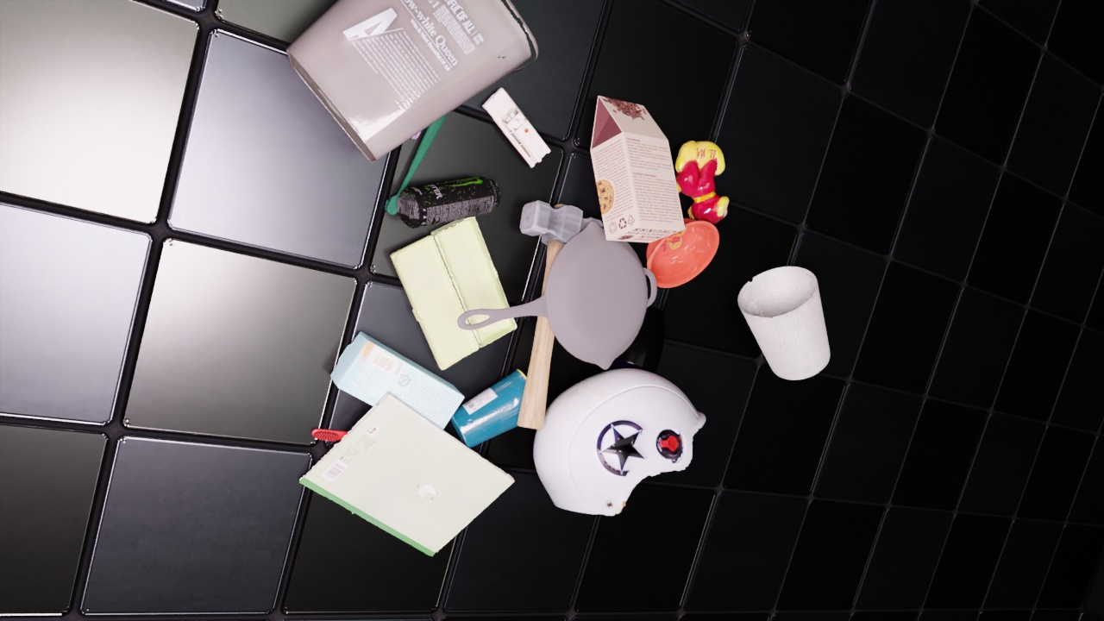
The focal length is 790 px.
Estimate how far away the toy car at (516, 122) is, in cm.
109.6
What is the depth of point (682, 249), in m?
1.226
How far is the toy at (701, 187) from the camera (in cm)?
125.1
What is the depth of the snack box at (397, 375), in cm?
109.3
